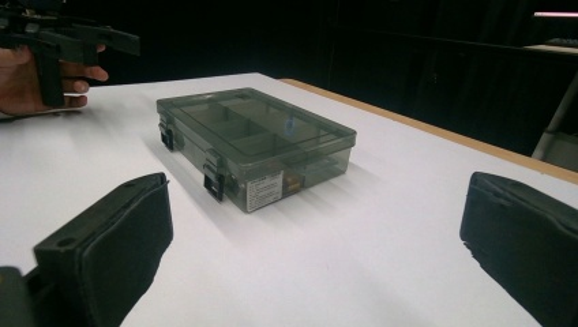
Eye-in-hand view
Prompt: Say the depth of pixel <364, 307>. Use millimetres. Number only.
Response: 172

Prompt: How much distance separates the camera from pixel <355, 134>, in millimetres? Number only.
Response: 286

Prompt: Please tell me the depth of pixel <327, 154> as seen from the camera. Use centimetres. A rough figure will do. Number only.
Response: 27

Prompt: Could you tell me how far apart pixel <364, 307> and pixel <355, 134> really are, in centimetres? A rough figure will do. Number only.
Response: 16

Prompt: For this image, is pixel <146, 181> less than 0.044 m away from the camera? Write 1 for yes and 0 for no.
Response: 0

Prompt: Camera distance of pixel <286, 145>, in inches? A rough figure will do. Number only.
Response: 10

